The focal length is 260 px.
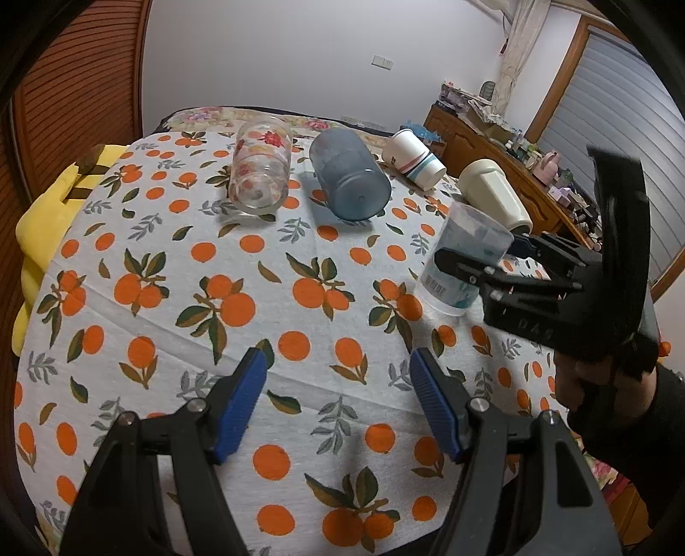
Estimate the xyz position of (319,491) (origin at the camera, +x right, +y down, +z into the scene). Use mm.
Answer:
(-12, 116, 114)

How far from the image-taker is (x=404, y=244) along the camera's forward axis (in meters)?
0.270

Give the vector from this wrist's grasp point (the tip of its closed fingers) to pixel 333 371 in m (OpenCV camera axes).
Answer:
(-0.004, 0.021, 0.034)

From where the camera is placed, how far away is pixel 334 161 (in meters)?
0.235

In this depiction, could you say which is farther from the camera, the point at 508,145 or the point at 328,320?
the point at 508,145

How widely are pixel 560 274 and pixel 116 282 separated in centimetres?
33.6

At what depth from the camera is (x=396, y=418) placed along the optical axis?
155 mm

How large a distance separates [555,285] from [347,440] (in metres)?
0.156

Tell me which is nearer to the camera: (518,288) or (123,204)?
(518,288)

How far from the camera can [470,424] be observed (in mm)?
67

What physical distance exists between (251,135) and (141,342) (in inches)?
7.98

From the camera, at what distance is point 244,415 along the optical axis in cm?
8.3

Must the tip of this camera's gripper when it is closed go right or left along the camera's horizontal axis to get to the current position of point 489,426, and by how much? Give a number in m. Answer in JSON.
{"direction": "right", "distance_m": 0.045}

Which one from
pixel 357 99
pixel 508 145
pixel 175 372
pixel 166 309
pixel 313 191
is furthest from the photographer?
pixel 357 99

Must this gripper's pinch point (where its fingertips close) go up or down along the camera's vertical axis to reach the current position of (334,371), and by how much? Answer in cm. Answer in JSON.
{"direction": "down", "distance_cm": 2.1}

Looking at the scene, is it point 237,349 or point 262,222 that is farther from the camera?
point 262,222

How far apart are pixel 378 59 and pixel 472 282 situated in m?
2.212

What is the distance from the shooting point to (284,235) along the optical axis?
8.84 inches

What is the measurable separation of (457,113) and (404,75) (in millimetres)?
543

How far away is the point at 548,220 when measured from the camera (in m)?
1.072

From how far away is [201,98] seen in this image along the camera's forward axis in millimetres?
1425

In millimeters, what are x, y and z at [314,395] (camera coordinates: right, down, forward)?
(-16, 68, 150)

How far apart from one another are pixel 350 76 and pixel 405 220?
2.011 meters

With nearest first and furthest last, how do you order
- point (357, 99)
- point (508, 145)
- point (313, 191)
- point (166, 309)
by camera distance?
point (166, 309)
point (313, 191)
point (508, 145)
point (357, 99)

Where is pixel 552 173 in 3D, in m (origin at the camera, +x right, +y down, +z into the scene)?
(1.339, -0.700, 1.139)

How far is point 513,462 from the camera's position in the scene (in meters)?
0.146

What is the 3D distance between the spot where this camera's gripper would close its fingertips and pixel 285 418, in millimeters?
53
